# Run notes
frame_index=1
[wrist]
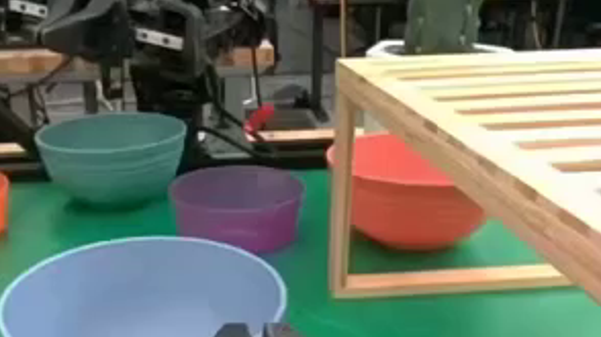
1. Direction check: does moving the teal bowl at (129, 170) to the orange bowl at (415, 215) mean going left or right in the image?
right
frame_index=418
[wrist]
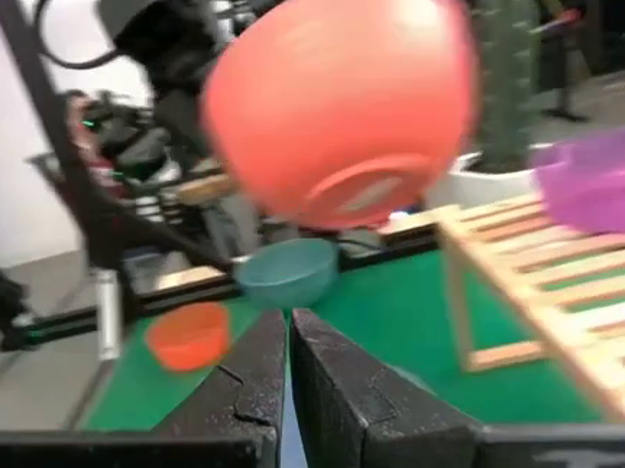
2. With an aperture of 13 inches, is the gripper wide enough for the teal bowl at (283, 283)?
Yes
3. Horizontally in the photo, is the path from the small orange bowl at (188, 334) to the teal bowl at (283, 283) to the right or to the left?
right
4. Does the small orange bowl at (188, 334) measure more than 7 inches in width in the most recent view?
No
